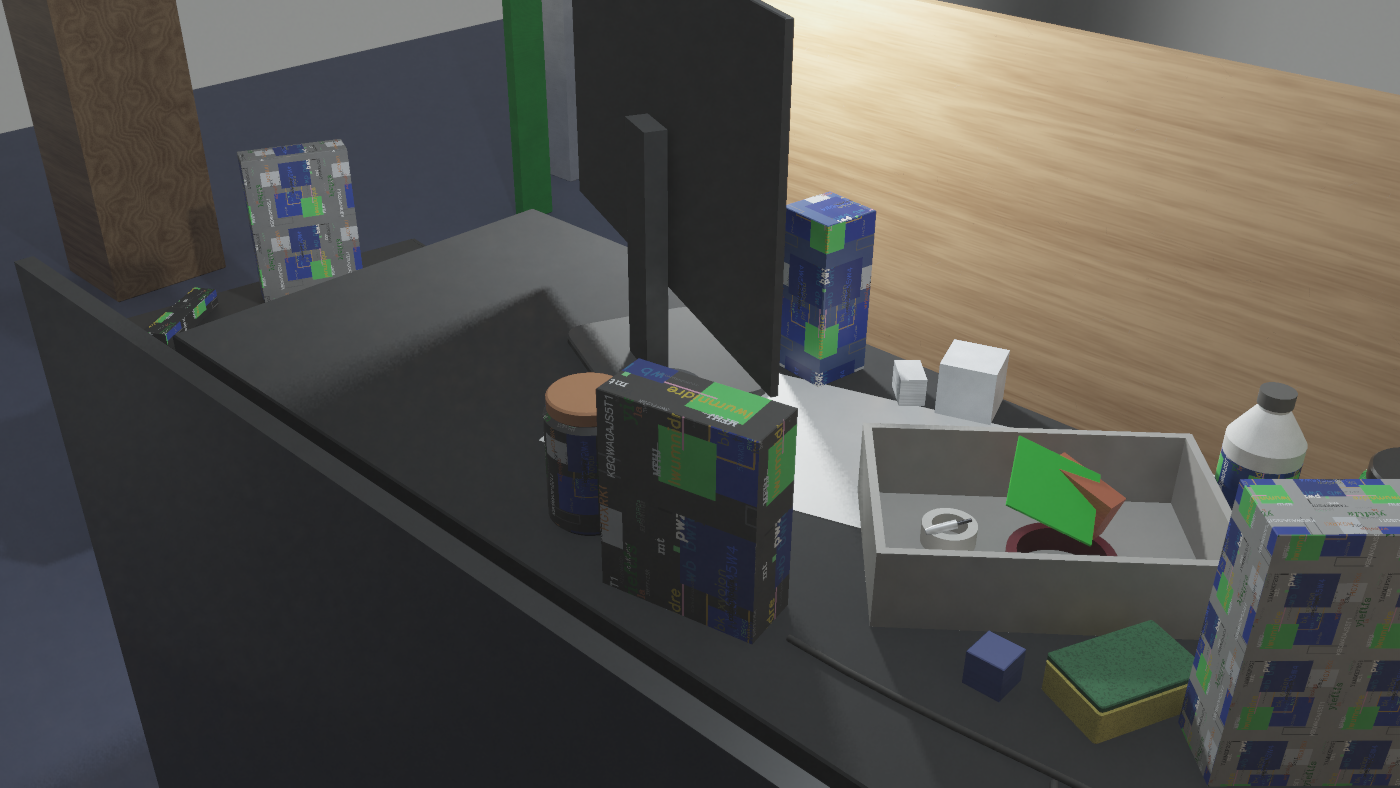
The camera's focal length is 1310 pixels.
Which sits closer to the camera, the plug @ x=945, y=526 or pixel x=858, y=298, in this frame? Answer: the plug @ x=945, y=526
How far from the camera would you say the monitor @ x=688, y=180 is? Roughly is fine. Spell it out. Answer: one hundred twenty-eight centimetres
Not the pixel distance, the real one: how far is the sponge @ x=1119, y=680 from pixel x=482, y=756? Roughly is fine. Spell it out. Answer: forty-eight centimetres
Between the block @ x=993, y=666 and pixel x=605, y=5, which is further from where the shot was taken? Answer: pixel x=605, y=5
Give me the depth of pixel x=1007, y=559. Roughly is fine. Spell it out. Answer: one hundred four centimetres
